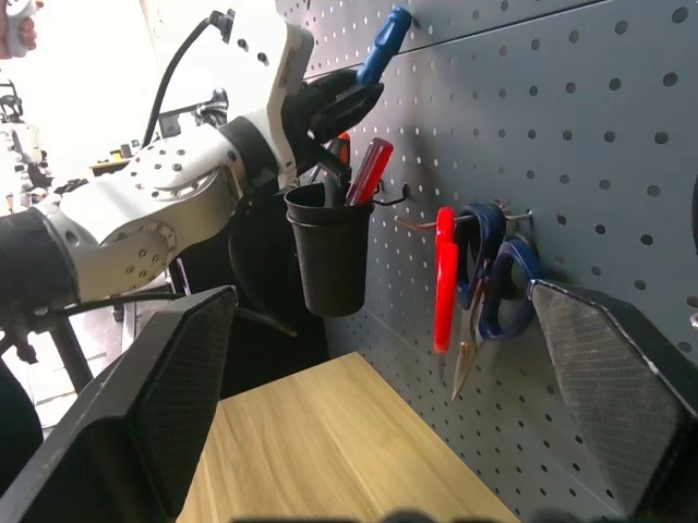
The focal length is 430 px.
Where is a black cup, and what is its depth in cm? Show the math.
Location: (331, 234)
Edges: (297, 250), (366, 250)
Size in pixels = 366 - 297 = 69 px
Actual size: about 6.4 cm
Depth = focal length * actual size / size in pixels = 430 * 6.4 / 69 = 39.9 cm
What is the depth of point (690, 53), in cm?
16.5
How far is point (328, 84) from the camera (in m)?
0.31
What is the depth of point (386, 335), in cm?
52.1
